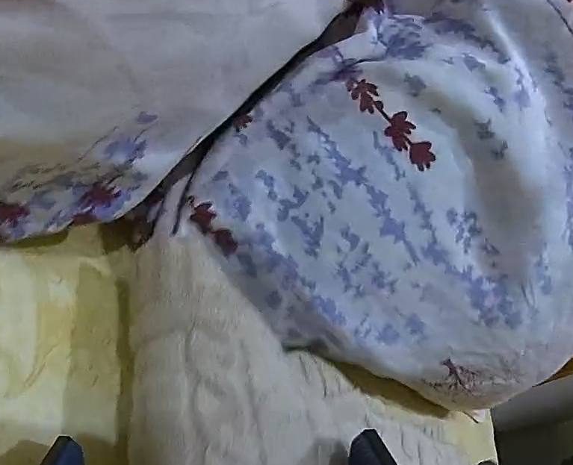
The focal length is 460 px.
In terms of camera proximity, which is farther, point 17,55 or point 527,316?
point 527,316

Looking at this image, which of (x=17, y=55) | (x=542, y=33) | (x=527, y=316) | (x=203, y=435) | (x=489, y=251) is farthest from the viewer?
(x=527, y=316)

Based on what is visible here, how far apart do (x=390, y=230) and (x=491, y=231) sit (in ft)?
0.146

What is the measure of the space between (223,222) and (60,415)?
78mm

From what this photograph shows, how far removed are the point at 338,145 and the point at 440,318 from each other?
94 mm

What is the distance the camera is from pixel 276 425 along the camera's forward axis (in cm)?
12.2

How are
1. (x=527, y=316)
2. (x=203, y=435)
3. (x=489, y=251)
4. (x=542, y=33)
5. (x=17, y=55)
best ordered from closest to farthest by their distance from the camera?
(x=17, y=55)
(x=203, y=435)
(x=542, y=33)
(x=489, y=251)
(x=527, y=316)

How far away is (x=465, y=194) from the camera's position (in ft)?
0.492

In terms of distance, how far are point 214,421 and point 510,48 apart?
0.484ft

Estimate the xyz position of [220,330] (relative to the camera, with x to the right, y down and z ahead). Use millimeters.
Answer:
(-20, 29, 134)

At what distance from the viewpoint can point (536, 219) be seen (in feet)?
0.530

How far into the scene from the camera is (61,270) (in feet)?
0.453

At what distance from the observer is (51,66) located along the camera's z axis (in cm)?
8.1

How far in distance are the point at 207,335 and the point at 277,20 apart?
0.299ft

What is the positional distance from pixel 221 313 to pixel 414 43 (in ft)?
0.349

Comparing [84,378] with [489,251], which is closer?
[84,378]

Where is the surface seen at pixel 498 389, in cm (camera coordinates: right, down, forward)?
(15.8, 10.6, 29.8)

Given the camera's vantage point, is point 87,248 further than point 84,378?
Yes

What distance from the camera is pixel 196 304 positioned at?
5.33 inches

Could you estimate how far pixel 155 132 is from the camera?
0.117 m

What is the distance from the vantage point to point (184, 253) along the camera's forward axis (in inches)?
5.75

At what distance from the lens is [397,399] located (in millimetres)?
289

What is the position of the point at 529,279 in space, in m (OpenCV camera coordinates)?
(0.109, 0.016, 0.187)
